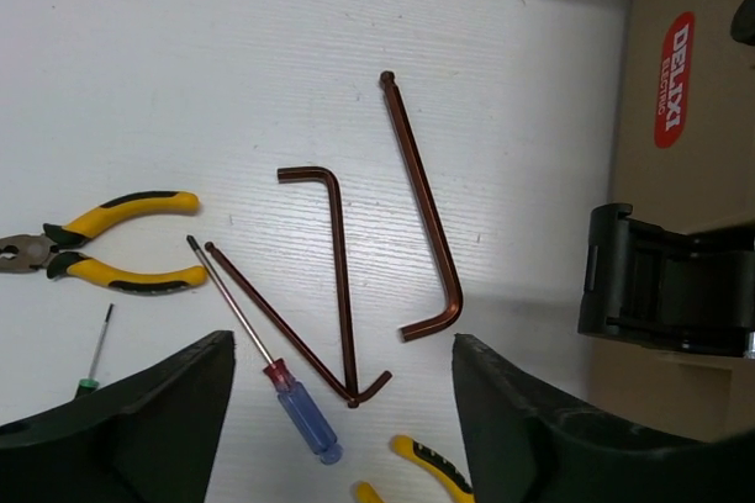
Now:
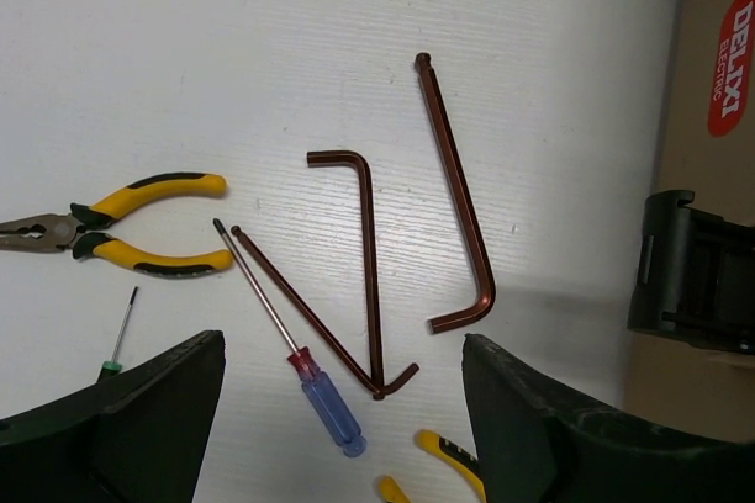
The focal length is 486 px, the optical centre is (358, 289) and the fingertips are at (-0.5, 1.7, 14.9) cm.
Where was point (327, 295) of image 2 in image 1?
[301, 307]
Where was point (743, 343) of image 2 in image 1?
[685, 343]
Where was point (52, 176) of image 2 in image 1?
[25, 198]
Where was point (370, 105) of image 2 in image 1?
[338, 122]
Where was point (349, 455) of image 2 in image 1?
[326, 463]
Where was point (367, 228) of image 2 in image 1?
[338, 241]
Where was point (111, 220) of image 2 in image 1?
[85, 239]
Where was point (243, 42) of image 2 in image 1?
[213, 63]
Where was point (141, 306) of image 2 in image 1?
[116, 323]
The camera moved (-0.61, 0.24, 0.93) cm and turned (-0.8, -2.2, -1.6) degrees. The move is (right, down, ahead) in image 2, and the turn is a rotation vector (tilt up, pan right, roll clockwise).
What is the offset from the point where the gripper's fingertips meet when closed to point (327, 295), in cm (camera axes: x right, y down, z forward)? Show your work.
In image 1: (301, 307)
Lens distortion: small
Corrected for the turn = (301, 307) rotated by (0.8, 2.2, 1.6) degrees = (319, 299)
Disparity in x = 319 − 327 = -8 px, too small to triangulate
Estimated depth ≈ 30.9 cm
Right of the camera = (x − centre x) × depth / focal length = (327 − 358) × 30.9 / 486 = -2.0 cm
Down from the camera = (y − centre y) × depth / focal length = (295 − 289) × 30.9 / 486 = 0.4 cm
From the fingertips = (right, down, depth) − fingertips = (-2.0, 0.4, 30.9) − (-0.5, 1.7, 14.9) = (-1.5, -1.3, 16.0) cm
Would closing now pinch that exact spot? no
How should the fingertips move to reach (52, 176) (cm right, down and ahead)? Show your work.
In image 1: (25, 198)
Lens distortion: small
Corrected for the turn = (25, 198) rotated by (0.8, 2.2, 1.6) degrees = (54, 185)
Disparity in y = 185 − 176 = 9 px, too small to triangulate
Estimated depth ≈ 30.8 cm
Right of the camera ≈ -19.7 cm
Down from the camera ≈ -7.2 cm
From the fingertips = (right, down, depth) − fingertips = (-19.7, -7.2, 30.8) − (-0.5, 1.7, 14.9) = (-19.2, -8.9, 15.9) cm
Would closing now pinch that exact spot? no
